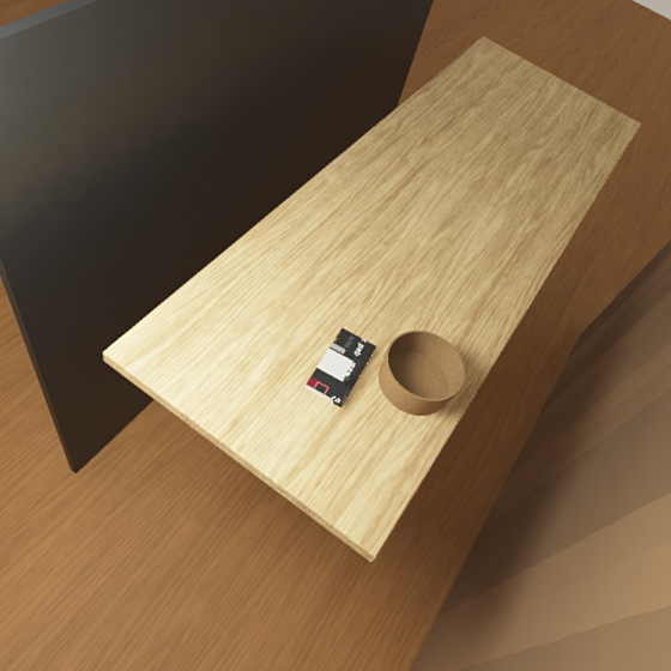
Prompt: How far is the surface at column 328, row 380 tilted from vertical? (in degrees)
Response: 90°

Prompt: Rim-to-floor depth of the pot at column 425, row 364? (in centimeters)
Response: 5.9 cm

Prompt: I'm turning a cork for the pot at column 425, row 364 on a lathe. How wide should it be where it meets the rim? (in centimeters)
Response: 13.4 cm

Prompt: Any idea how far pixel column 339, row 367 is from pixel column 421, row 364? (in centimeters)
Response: 15.7 cm

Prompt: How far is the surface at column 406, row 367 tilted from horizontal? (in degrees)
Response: 0°

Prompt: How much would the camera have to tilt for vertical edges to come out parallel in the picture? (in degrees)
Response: 53°

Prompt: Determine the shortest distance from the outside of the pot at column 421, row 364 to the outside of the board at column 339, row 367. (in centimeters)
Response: 2.2 cm

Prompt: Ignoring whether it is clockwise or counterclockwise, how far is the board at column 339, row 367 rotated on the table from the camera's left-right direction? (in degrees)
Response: 63°

